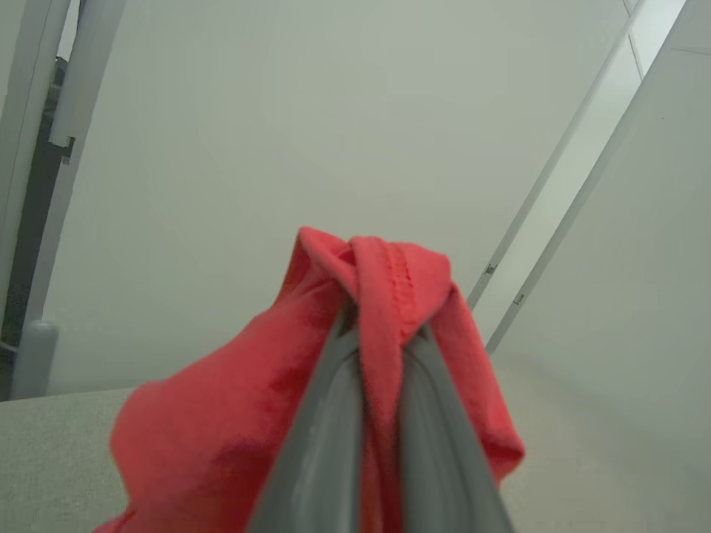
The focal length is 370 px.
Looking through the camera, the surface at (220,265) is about 62 cm away.
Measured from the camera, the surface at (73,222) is 47 cm away.
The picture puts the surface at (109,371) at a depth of 61 cm.
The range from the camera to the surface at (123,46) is 41 cm.
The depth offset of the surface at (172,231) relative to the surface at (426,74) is -10 cm.
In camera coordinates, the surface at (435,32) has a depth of 61 cm.
